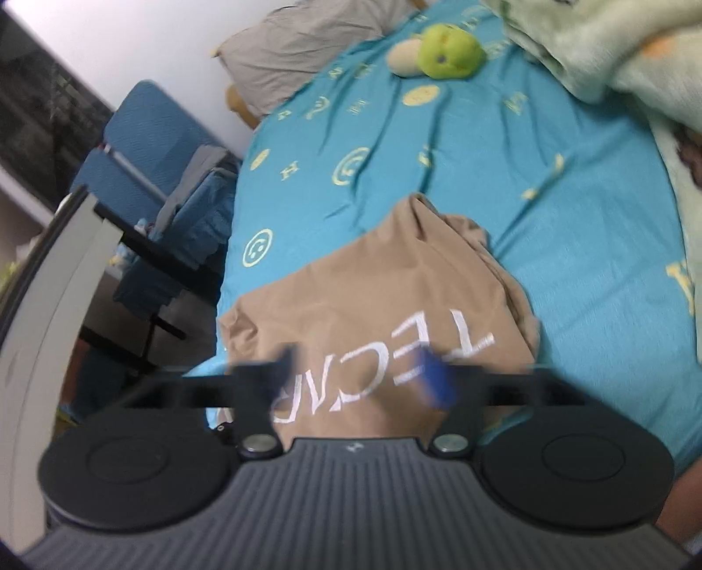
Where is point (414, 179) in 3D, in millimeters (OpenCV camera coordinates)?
(64, -103, 353)

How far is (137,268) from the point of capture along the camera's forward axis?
1090mm

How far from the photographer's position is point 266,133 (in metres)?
0.858

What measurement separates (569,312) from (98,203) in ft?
3.341

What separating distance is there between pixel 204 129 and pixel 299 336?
1300 mm

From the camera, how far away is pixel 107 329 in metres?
1.248

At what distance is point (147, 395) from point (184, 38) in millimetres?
1418

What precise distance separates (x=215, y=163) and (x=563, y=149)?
108.3 centimetres

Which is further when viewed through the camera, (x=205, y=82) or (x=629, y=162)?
(x=205, y=82)

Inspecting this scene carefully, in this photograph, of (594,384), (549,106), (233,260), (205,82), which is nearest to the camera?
(594,384)

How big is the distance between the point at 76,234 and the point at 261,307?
67.2 cm

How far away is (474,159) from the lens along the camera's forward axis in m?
0.329

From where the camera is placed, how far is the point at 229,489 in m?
0.042

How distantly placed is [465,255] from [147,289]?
1.351 meters

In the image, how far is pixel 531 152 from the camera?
29.5 centimetres

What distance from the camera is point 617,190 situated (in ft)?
0.707

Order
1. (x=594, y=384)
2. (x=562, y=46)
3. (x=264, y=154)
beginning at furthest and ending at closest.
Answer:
(x=264, y=154)
(x=562, y=46)
(x=594, y=384)

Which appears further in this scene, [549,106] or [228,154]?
[228,154]

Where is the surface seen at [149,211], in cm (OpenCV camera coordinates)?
(-98.7, -28.6, 131.7)

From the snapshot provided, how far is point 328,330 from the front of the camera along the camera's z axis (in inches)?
10.43

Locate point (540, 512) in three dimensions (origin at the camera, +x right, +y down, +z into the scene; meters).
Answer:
(0.029, 0.038, 0.035)

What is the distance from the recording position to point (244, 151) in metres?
1.324
